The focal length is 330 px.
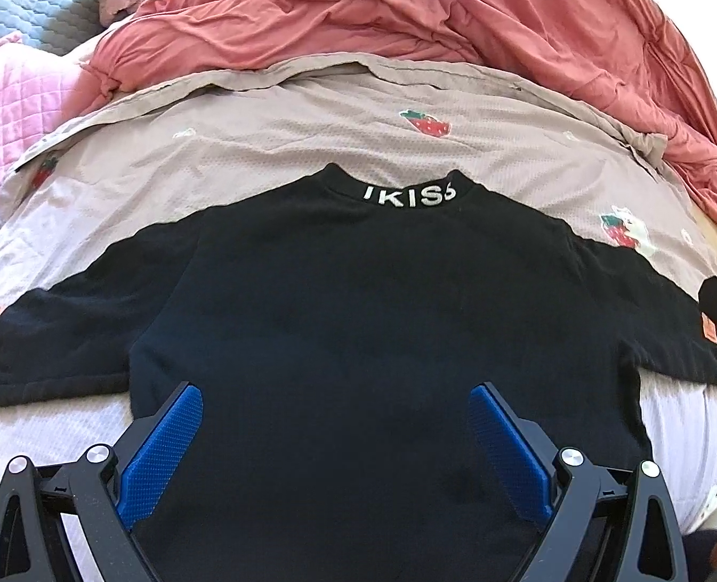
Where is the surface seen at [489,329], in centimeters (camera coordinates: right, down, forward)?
(10.0, 2.8, 23.5)

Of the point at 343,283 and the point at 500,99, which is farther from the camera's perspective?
the point at 500,99

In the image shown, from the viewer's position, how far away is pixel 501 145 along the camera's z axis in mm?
364

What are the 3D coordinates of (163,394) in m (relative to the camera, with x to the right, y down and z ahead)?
(-0.126, 0.068, 0.180)

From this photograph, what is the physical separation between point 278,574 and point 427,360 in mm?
171

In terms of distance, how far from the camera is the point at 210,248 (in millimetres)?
252

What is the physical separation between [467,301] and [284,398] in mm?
153

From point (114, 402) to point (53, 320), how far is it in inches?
4.37

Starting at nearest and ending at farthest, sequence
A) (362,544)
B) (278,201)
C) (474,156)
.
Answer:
1. (362,544)
2. (278,201)
3. (474,156)

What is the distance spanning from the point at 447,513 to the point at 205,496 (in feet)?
0.481

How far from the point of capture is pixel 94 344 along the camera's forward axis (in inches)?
7.74

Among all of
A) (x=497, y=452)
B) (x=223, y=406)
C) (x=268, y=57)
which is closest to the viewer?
(x=497, y=452)

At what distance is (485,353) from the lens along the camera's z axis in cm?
22.4

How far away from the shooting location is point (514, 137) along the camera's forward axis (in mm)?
384

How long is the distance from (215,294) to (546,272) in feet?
0.929

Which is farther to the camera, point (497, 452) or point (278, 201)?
point (278, 201)

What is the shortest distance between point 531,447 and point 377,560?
0.138 meters

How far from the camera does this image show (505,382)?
0.213m

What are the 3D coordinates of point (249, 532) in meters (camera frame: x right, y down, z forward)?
(-0.060, 0.139, 0.143)

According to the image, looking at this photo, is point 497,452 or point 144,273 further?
point 144,273

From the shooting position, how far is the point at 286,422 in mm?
187

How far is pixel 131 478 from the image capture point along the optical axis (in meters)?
0.056

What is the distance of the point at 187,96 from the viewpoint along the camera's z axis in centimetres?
38.5
